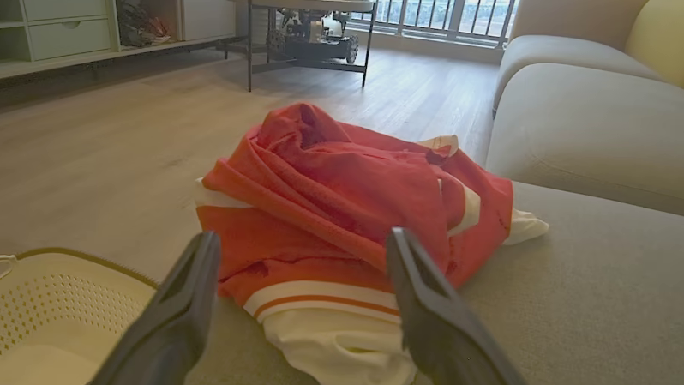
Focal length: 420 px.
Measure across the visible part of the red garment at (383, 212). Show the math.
True size ~ 23.7 cm
Edges: (197, 208), (510, 216)
Size in the image = sqrt((510 - 197)**2 + (216 - 208)**2) = 313 px
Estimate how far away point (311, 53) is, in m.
2.93
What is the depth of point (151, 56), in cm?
276.3
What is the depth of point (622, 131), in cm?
76.6
